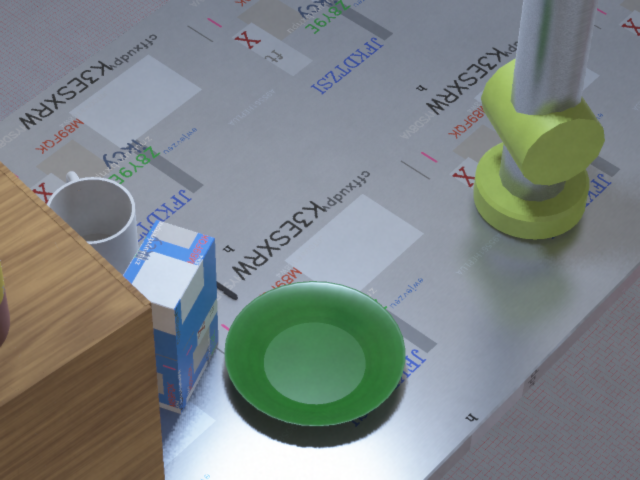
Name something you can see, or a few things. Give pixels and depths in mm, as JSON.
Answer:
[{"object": "plate", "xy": [315, 353], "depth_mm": 1788}]

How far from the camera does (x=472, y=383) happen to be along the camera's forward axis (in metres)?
1.774

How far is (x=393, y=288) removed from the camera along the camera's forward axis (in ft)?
6.067

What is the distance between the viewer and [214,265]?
66.97 inches

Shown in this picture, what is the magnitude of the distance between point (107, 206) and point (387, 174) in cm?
30.8

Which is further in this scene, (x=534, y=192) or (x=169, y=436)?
(x=534, y=192)

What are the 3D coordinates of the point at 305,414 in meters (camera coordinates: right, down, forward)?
(-0.014, 0.166, 1.729)

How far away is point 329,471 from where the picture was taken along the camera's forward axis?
5.590 feet

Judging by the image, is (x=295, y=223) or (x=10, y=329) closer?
(x=10, y=329)

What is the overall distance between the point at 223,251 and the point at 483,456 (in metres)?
0.794

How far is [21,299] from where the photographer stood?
1385 millimetres

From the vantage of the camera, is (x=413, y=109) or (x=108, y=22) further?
(x=108, y=22)

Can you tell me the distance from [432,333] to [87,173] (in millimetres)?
417

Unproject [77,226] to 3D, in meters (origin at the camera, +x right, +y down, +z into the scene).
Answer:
(-0.249, -0.014, 1.866)

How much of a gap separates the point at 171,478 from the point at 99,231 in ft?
1.016

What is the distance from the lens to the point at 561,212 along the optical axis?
1875mm

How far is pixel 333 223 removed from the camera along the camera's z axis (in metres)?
1.905

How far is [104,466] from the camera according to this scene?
147.7 cm
